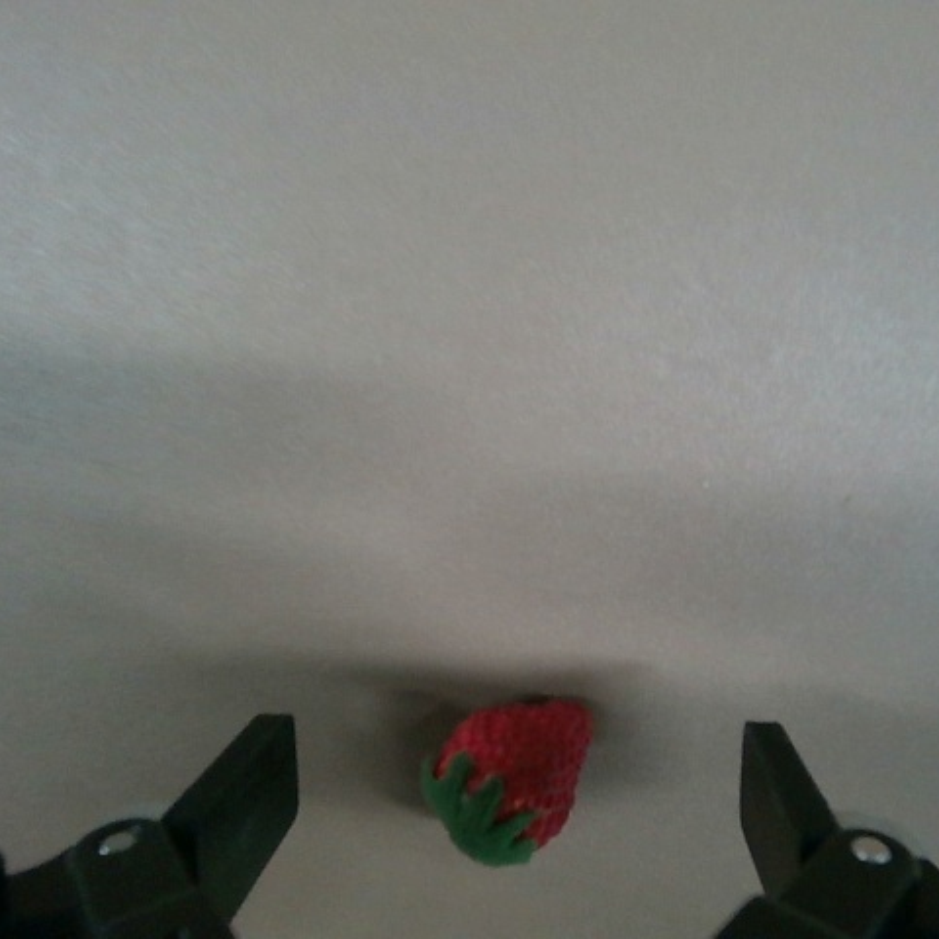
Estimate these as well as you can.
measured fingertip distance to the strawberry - 0.5 in
